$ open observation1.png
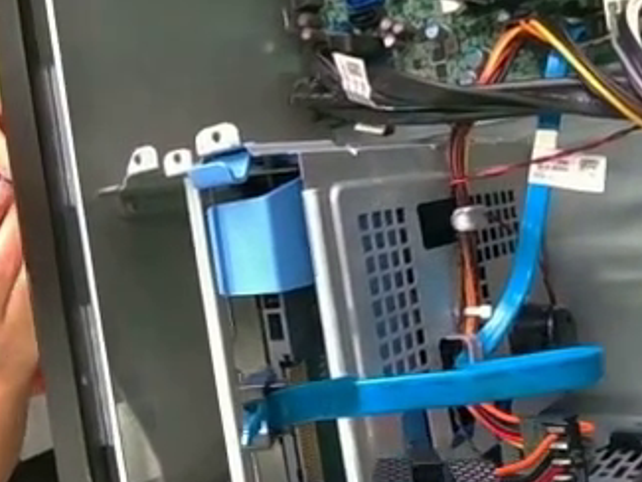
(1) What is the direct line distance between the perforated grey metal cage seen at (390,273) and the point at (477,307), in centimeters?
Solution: 4.5
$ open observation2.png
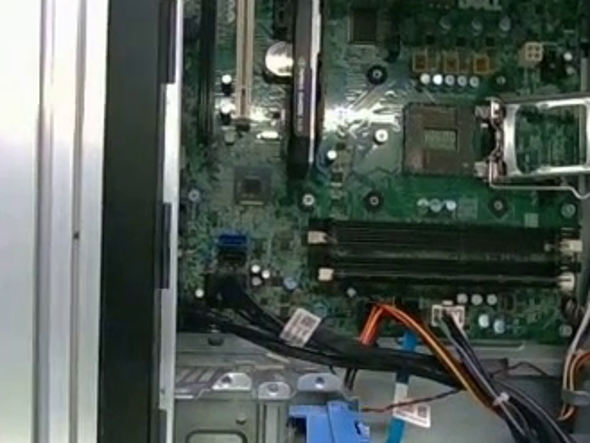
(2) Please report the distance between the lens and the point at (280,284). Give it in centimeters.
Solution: 41.3
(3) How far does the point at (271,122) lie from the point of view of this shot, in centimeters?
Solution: 42.3
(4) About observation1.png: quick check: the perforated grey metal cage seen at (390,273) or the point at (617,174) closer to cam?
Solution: perforated grey metal cage seen at (390,273)
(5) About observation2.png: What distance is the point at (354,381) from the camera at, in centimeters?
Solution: 37.0
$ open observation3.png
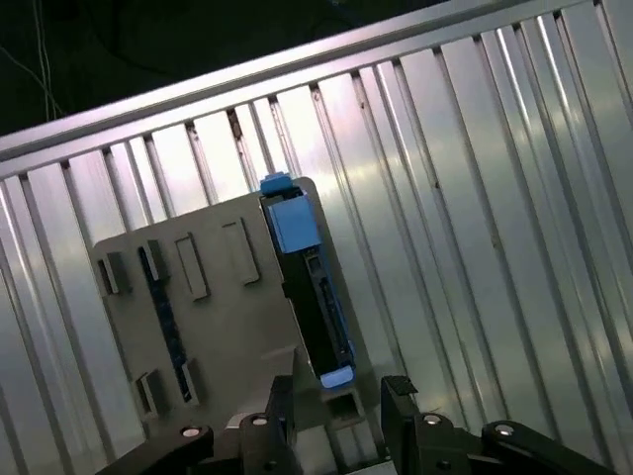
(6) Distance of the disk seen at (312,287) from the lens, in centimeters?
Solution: 20.5
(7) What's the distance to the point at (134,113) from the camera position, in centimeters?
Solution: 35.9
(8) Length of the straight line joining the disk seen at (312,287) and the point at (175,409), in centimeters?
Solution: 22.9
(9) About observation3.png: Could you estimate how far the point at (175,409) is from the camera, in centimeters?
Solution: 35.0
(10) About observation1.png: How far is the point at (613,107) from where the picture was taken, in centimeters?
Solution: 23.7
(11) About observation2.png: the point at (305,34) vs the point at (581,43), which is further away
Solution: point at (581,43)
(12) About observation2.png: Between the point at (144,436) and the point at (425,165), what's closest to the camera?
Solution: point at (144,436)
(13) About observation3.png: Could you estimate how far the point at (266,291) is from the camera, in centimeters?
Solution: 35.0
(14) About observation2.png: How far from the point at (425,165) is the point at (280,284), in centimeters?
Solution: 11.0
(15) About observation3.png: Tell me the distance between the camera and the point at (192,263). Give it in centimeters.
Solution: 34.3
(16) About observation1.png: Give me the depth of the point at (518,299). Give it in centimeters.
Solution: 26.5
